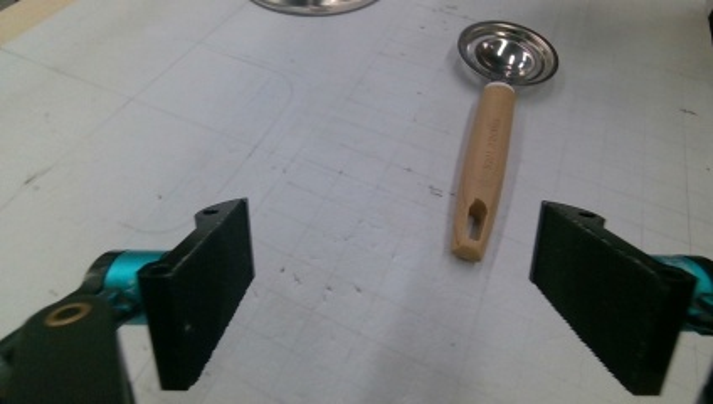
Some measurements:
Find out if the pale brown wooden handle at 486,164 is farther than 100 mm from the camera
Yes.

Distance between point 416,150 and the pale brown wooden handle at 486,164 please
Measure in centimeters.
4.6 cm

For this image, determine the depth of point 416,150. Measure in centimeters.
Point 416,150 sits about 22.9 cm away.

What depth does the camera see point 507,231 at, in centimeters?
Close to 19.9 cm.

